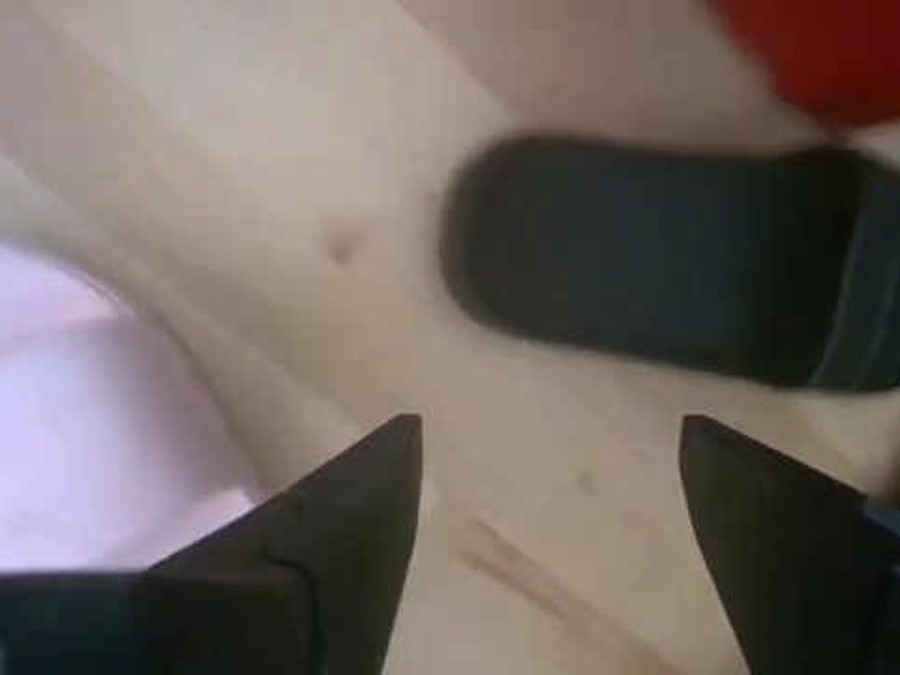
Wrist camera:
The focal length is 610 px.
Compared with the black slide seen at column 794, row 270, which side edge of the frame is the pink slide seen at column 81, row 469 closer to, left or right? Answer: left
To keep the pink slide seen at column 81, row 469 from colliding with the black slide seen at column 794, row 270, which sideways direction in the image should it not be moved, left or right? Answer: right
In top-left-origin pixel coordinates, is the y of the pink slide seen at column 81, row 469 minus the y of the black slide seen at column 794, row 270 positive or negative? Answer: positive
